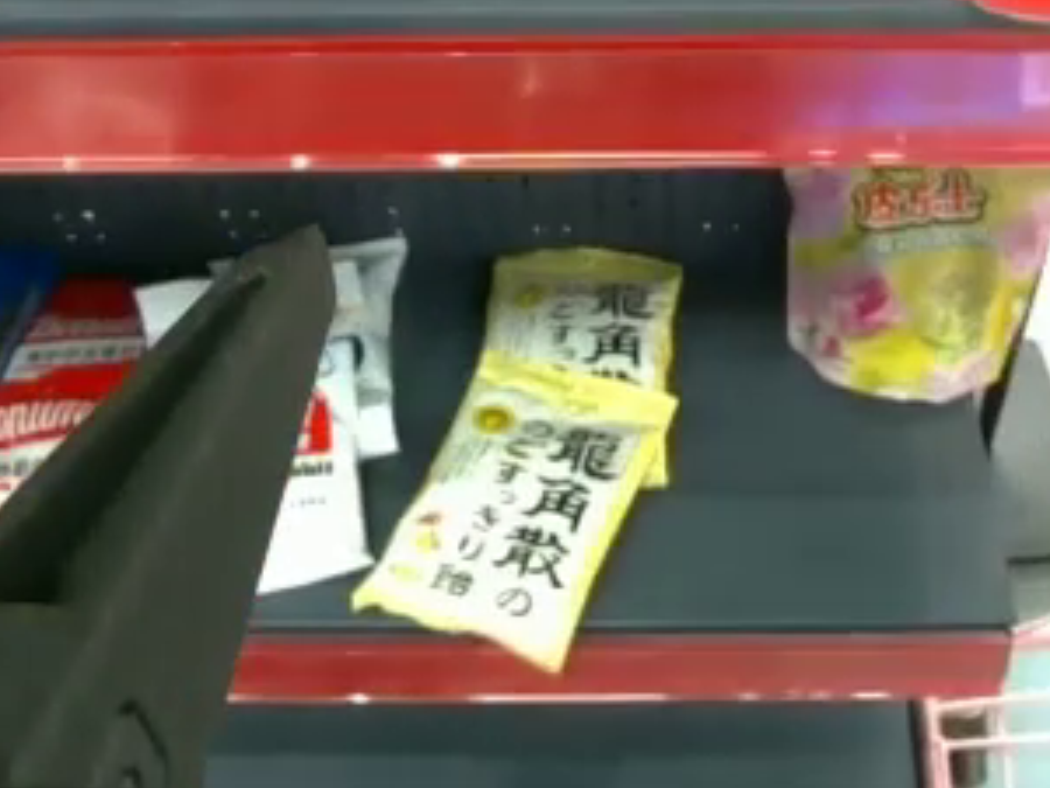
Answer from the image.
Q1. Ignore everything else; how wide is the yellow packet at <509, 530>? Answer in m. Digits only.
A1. 0.121

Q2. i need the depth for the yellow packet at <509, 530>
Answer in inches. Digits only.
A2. 26.6

